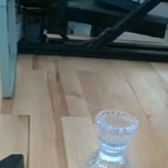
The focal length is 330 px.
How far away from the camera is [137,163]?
0.383 meters

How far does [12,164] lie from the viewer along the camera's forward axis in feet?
0.308

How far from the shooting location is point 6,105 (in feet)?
1.559

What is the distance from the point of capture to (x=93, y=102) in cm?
51.8

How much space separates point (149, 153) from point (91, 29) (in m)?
0.543

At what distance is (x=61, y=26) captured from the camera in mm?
815

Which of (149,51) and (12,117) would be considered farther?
(149,51)

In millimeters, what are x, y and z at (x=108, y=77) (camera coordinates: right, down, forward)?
(44, -11, 619)

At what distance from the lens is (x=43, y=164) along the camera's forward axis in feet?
1.184

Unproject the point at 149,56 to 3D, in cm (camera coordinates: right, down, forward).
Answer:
(14.2, -5.8, 73.6)

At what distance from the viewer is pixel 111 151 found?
29.4 cm

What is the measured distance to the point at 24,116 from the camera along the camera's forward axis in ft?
1.486

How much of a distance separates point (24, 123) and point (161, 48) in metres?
0.445

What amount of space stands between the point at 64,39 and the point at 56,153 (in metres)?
0.405

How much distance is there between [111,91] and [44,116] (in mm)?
147

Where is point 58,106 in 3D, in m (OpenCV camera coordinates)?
(-0.037, 0.035, 0.490)

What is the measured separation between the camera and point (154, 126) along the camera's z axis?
0.470 m

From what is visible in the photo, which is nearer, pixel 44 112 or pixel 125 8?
pixel 44 112

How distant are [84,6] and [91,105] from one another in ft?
1.482

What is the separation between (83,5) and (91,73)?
33.6 cm
